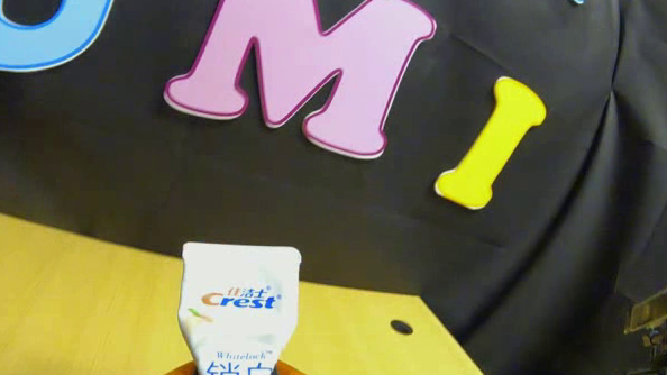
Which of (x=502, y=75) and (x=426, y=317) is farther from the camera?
(x=426, y=317)

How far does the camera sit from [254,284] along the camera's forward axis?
134mm

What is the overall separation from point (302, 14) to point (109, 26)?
267 millimetres

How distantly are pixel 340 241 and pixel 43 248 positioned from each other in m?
0.541

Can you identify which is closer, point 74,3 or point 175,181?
point 74,3

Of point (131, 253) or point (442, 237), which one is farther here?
point (442, 237)

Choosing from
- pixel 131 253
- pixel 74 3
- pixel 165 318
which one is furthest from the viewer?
pixel 131 253

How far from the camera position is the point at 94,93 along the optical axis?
1.364 feet

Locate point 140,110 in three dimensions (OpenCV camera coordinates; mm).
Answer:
(-268, -132, 452)

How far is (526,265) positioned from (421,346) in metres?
0.388

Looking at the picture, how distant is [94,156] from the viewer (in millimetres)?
466

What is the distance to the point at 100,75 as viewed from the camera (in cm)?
40.5

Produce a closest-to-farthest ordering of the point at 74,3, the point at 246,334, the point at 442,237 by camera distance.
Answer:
the point at 246,334, the point at 74,3, the point at 442,237

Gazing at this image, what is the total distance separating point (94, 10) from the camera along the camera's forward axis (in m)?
0.352

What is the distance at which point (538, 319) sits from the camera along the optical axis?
31.46 inches

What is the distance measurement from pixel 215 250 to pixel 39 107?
0.489m

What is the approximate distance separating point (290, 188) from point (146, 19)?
367 mm

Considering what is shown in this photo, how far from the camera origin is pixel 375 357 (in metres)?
0.562

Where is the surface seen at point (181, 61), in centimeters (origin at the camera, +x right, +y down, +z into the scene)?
(-19.6, -20.2, 43.3)

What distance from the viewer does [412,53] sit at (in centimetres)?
52.5

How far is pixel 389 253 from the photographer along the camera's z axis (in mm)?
709

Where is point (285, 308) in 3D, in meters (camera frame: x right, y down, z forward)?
(-0.017, 0.053, 0.131)

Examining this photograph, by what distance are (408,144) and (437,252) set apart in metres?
0.290
